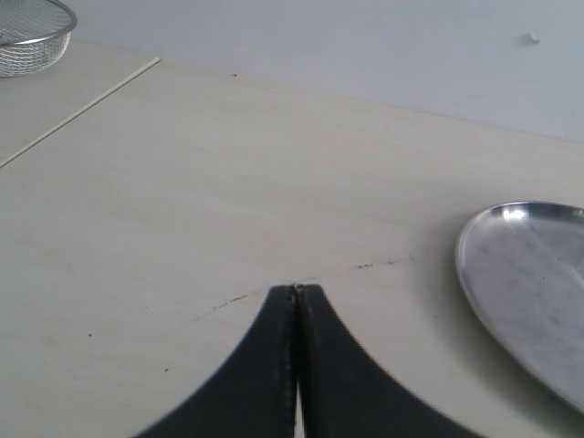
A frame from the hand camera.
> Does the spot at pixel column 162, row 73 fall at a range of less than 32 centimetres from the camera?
No.
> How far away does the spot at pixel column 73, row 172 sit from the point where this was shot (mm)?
Depth: 439 millimetres.
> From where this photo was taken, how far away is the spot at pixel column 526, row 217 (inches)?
Looks like 18 inches.
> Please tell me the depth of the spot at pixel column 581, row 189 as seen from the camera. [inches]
21 inches from the camera.
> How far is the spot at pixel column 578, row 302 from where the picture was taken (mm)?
374 millimetres from the camera.
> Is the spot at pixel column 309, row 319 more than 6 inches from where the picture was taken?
No.
